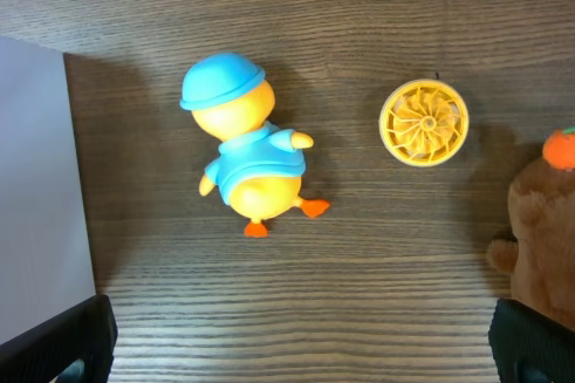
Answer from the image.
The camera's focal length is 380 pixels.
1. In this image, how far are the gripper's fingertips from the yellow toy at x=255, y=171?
130 millimetres
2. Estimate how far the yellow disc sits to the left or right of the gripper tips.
right 67 millimetres
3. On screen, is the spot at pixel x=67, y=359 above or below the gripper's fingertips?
below
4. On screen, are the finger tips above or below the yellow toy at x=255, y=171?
below
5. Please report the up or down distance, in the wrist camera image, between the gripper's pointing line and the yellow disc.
up 10 millimetres
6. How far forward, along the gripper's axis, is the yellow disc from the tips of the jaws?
140 millimetres
